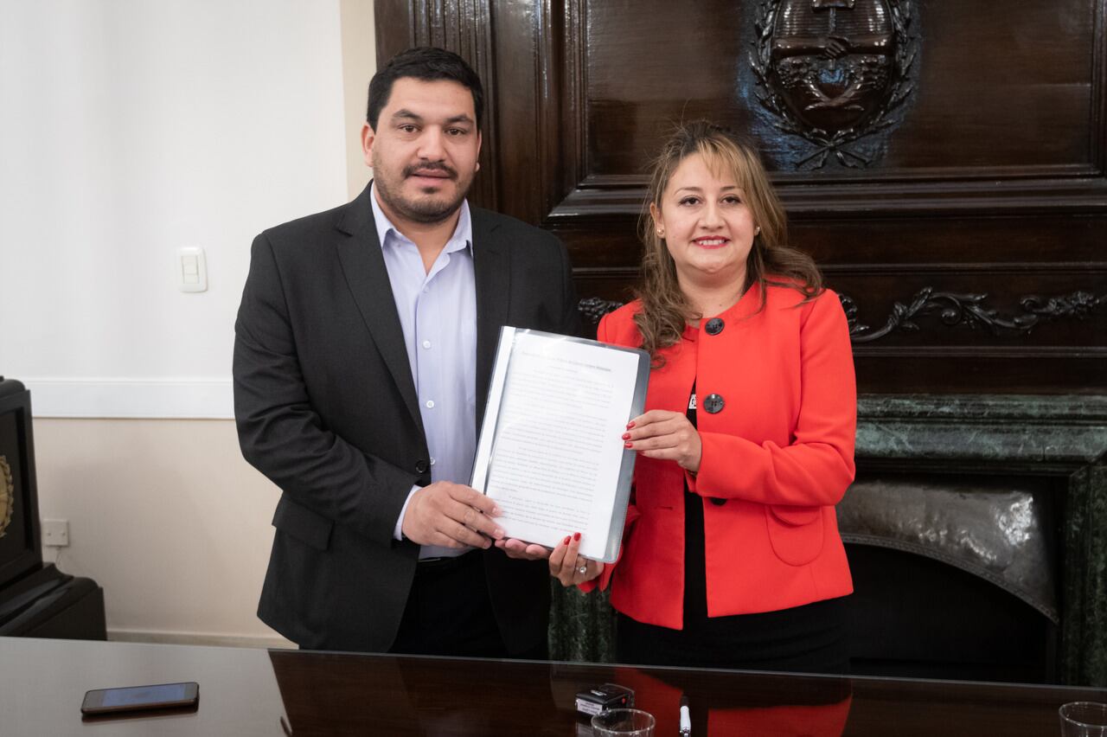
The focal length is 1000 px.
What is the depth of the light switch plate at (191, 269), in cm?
293.6
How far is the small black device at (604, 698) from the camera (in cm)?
121.0
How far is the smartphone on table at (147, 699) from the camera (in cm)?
127.7
